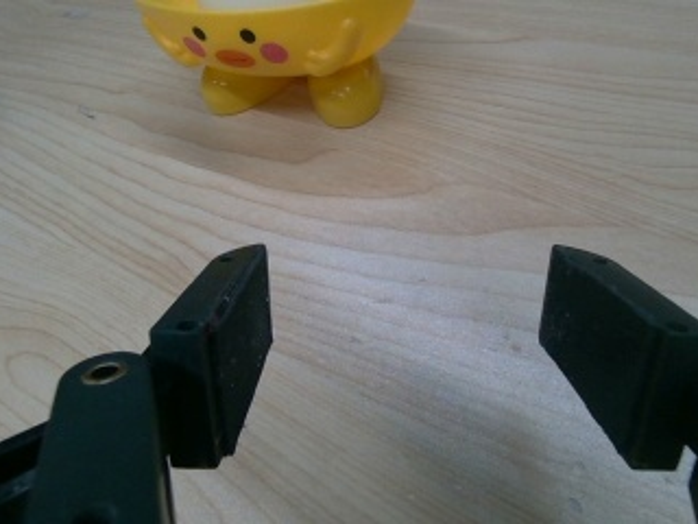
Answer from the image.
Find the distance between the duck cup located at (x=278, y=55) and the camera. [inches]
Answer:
6.9 inches.
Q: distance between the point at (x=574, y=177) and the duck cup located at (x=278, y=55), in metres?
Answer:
0.116 metres.
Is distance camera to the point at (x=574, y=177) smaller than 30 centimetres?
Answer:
Yes.
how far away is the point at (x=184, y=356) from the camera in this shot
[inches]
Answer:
2.8 inches.
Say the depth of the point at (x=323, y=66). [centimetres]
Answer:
17.4 centimetres.
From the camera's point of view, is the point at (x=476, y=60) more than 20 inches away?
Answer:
No.
